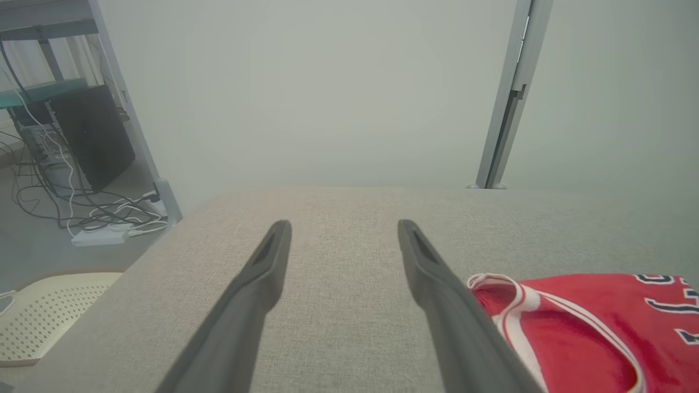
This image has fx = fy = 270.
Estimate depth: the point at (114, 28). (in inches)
24.5 in from the camera.
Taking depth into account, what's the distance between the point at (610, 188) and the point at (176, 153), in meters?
I get 1.253 m.
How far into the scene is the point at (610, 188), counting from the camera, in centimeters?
Depth: 71.4 cm.
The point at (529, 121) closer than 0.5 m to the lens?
no
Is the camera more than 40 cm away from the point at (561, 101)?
yes
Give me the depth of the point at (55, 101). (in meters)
Close to 0.972 m.
